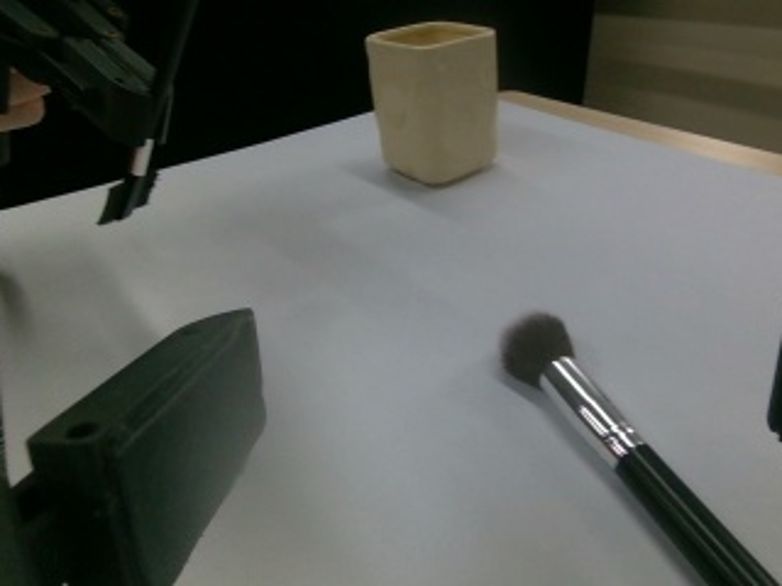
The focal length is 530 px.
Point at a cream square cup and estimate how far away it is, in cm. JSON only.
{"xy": [431, 57], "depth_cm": 37.1}
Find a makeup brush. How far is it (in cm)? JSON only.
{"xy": [538, 362], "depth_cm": 23.4}
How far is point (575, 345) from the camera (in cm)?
26.8
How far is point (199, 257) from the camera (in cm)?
36.2
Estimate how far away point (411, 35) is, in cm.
43.3
